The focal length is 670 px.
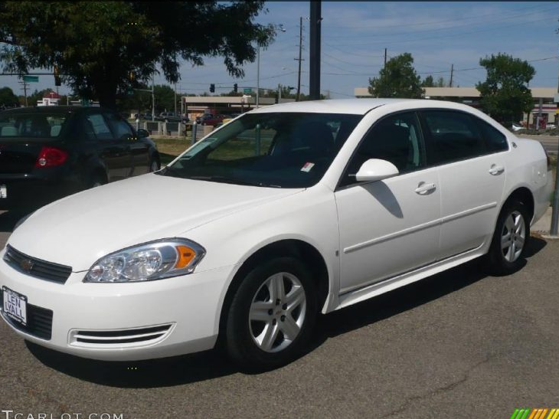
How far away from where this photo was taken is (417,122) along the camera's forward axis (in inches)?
200

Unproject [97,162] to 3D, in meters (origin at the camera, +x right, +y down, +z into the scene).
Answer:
(-2.26, -0.59, 8.39)

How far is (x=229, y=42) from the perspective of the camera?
1782 centimetres

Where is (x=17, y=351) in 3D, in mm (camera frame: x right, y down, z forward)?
(-1619, 877, 4169)

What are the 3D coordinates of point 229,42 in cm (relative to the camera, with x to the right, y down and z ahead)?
(-132, -441, 1782)

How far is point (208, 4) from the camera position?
57.2 feet

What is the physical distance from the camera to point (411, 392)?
3605 mm

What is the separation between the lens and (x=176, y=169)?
514 centimetres

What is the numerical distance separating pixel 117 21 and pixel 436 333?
12746mm

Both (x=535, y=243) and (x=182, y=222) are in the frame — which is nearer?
(x=182, y=222)

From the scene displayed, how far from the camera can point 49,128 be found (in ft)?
26.9

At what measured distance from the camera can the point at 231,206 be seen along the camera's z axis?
387 cm

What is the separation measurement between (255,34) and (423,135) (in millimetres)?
13592

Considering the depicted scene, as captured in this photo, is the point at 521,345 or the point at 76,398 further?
the point at 521,345

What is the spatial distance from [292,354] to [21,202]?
492 cm

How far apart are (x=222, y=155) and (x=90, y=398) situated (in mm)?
2238

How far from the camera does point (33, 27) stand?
51.8ft

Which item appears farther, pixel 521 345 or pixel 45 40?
pixel 45 40

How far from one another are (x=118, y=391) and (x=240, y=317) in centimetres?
76

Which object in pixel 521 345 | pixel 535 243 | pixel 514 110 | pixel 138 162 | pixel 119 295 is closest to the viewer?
pixel 119 295

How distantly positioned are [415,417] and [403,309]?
1.75m

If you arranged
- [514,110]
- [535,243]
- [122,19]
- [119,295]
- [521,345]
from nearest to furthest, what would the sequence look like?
[119,295] < [521,345] < [535,243] < [122,19] < [514,110]

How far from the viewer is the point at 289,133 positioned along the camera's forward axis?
4.91m
